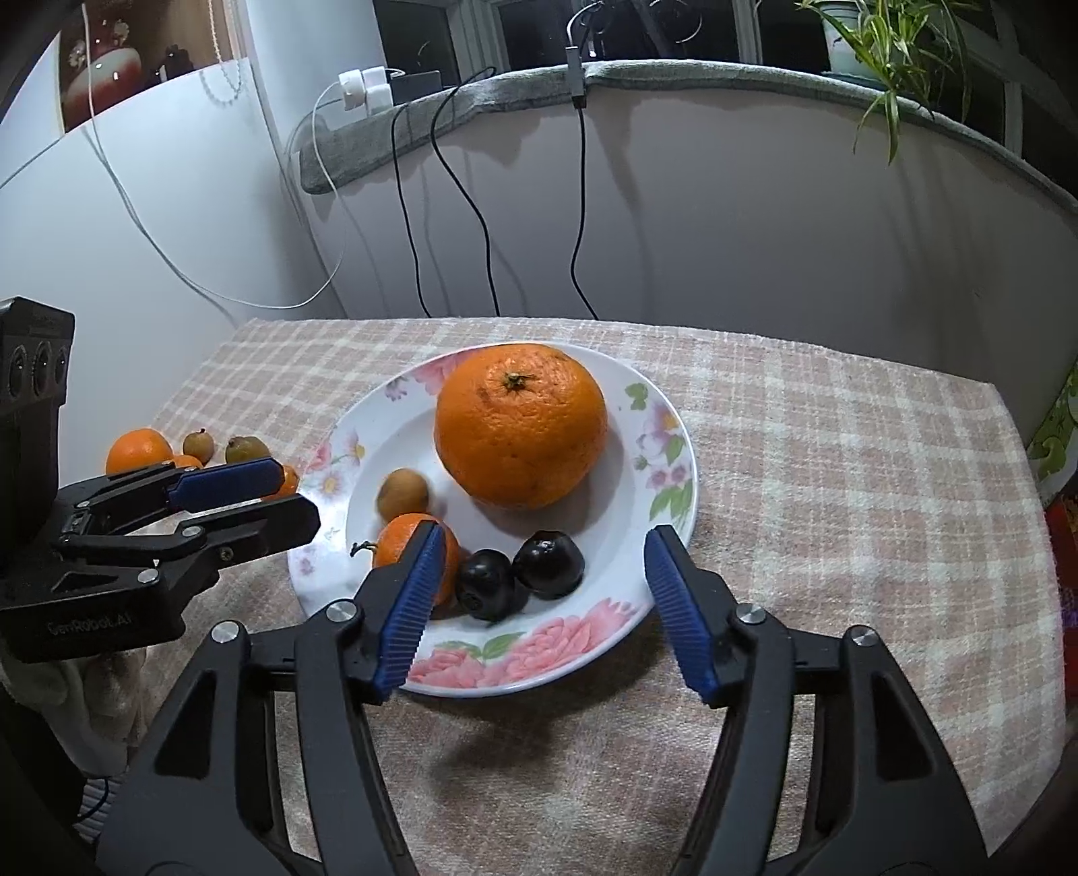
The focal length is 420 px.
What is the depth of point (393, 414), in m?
0.213
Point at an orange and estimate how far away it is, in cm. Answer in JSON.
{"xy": [518, 415], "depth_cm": 14.7}
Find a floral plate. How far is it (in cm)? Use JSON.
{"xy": [641, 484], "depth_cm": 16.1}
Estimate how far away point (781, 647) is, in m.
0.062
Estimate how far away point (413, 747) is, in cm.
11.3
